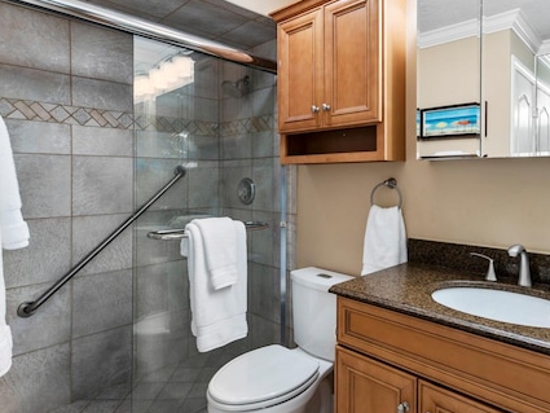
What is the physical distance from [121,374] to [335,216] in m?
1.60

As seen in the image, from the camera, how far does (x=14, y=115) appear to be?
2083mm

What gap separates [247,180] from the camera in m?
2.18

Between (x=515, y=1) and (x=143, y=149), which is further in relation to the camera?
(x=143, y=149)

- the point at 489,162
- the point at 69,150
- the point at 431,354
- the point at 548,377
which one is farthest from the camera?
the point at 69,150

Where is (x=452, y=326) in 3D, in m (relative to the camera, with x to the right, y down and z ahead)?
(0.51, 0.34, 1.07)

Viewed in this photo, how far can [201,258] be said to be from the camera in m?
1.82

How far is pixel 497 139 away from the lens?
4.56 feet

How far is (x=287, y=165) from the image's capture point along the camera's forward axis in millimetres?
2224

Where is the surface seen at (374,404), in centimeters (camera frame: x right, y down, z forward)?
(34, 66, 130)

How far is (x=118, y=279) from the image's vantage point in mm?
2447

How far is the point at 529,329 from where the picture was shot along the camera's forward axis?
97cm

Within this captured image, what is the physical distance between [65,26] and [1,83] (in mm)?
458

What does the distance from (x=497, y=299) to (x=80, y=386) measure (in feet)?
7.37

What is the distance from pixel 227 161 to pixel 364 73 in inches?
33.8

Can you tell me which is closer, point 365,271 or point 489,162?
point 489,162

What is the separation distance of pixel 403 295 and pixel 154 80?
56.0 inches

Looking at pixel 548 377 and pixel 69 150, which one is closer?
pixel 548 377

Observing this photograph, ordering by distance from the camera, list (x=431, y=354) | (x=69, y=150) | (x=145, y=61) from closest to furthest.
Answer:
(x=431, y=354) → (x=145, y=61) → (x=69, y=150)

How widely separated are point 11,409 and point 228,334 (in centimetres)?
122

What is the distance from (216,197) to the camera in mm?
2011

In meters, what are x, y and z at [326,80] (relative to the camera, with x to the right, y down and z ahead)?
(0.25, -0.60, 1.77)

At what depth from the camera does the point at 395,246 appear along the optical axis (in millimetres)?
1727
